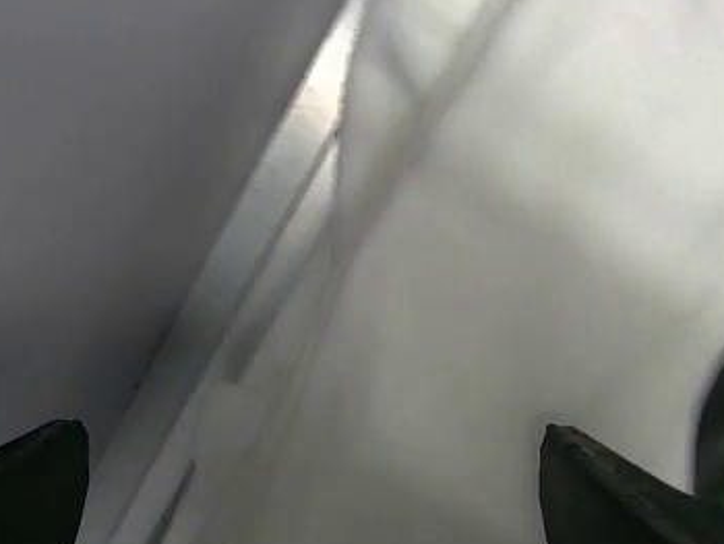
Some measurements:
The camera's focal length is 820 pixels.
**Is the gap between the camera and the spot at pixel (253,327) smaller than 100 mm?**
No

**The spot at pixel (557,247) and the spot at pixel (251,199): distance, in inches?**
Around 2.6 in

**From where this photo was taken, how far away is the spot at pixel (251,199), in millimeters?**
Around 178 mm

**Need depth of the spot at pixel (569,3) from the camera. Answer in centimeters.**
Around 16.1 cm

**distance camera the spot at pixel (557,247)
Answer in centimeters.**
Around 16.4 cm

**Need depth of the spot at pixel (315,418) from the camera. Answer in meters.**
Around 0.174 m

